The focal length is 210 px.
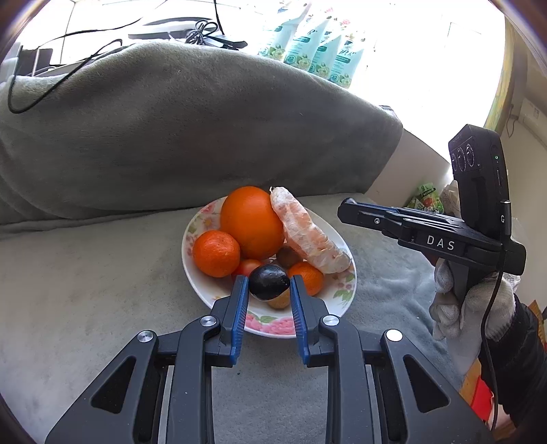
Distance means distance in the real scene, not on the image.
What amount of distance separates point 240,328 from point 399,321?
224 mm

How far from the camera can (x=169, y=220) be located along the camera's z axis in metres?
0.233

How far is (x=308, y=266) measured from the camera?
19.2cm

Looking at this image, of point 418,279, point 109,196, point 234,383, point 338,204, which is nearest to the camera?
point 234,383

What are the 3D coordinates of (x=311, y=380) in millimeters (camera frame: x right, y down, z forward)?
(36, 131, 142)

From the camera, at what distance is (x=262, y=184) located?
0.989 feet

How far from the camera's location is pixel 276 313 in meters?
0.173

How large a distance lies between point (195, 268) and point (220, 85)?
17.2 cm

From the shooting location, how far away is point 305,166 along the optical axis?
0.309 m

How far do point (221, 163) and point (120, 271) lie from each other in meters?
0.166

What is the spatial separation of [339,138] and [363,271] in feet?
0.662

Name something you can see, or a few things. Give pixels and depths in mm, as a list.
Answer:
- peeled pomelo segment (307, 235): 176 mm
- dark plum (268, 281): 119 mm
- floral plate (269, 324): 152 mm
- mandarin (215, 252): 159 mm

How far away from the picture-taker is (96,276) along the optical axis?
0.150m

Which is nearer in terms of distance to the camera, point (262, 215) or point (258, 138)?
point (262, 215)

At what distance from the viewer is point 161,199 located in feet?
0.746

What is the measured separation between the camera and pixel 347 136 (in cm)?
29.6

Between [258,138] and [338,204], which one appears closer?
[258,138]

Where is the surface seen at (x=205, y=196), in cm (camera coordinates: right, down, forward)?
(-8.3, -3.9, 26.1)
